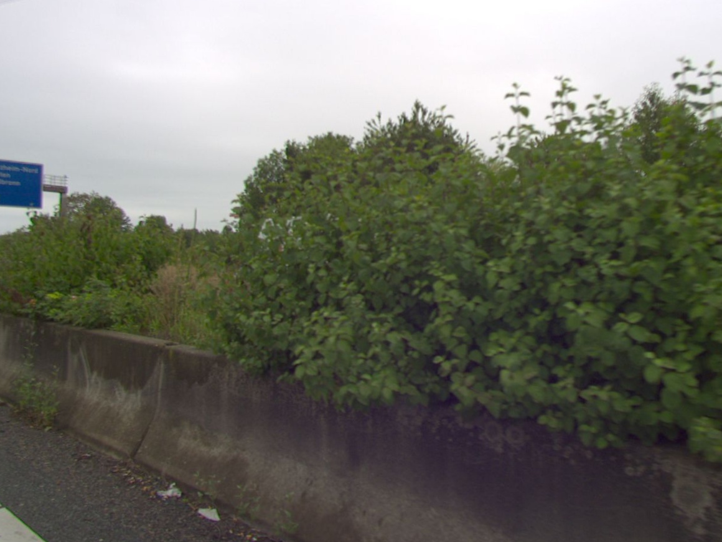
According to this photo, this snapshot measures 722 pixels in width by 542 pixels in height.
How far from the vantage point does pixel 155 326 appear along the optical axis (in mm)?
5939

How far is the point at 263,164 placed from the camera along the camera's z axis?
53.9 metres

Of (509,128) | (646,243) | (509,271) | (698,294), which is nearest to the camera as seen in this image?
(698,294)

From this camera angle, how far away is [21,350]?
665 centimetres

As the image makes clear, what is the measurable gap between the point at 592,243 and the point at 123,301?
490 cm

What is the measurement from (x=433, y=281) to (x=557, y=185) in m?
0.69

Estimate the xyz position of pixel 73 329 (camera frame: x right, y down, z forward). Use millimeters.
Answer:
(-2510, 489, 5786)

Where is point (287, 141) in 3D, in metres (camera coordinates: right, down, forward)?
(-6.11, -10.73, 53.36)

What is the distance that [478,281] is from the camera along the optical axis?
2.95 m

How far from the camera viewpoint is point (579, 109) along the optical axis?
99.9 inches

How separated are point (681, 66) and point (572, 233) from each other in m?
0.83

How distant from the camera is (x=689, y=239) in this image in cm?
206

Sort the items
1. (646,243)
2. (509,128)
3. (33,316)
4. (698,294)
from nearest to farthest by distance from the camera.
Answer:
(698,294)
(646,243)
(509,128)
(33,316)

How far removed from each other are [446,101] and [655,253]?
1.34 m

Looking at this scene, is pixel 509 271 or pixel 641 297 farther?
pixel 509 271

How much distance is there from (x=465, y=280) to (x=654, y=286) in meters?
0.71

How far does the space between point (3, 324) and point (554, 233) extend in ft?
21.6

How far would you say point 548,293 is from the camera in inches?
107

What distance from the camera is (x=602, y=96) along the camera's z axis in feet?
8.19

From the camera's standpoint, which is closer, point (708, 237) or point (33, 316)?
point (708, 237)

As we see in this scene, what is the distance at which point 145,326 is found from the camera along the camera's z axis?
5.99m

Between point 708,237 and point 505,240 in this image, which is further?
point 505,240

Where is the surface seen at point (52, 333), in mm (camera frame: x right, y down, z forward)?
(-2807, 546, 6058)
